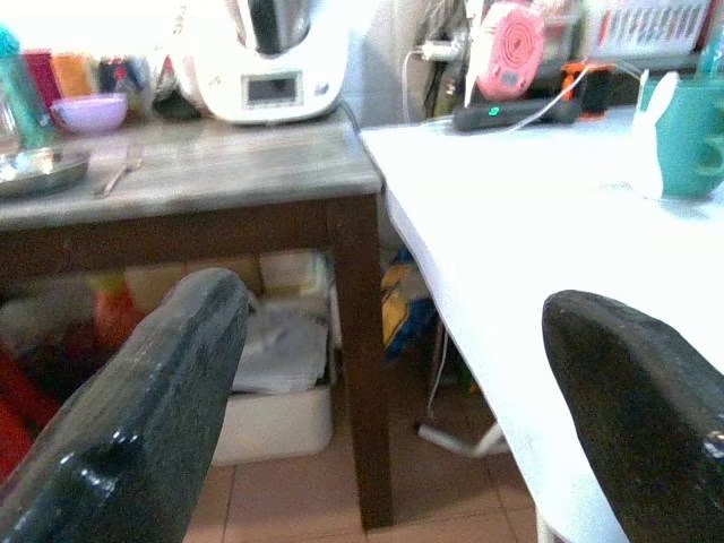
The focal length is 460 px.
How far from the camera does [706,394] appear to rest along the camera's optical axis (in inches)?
2.45

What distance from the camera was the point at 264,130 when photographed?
0.838 meters

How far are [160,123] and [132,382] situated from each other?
108.7 cm

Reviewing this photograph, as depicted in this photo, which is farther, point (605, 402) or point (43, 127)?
point (43, 127)

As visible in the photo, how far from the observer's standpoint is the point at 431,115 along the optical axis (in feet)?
3.466

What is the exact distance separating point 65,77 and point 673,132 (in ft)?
3.677

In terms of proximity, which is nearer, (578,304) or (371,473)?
(578,304)

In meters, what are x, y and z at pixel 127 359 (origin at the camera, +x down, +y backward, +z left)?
(0.013, -0.067, 0.035)

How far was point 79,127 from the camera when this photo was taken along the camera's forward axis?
3.002 feet

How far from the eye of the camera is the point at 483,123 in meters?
0.714

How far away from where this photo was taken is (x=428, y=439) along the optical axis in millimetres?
1079

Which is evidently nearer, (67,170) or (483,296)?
(483,296)

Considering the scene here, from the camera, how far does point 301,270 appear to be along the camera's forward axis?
1163 mm

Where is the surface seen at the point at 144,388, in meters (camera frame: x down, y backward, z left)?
(0.016, -0.061, 0.030)

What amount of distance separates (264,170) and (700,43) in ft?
2.731

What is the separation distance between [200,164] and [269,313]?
530 millimetres

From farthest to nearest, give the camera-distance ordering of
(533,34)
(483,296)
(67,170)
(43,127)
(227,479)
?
(227,479)
(43,127)
(533,34)
(67,170)
(483,296)

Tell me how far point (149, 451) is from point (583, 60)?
38.13 inches

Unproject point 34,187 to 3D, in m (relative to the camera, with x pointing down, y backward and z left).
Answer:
(-0.101, -0.539, 0.392)

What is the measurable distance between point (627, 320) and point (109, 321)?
4.147ft

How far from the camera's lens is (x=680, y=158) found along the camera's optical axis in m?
0.361

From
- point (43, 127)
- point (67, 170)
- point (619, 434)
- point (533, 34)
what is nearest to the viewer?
point (619, 434)

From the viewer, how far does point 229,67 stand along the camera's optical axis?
865 mm
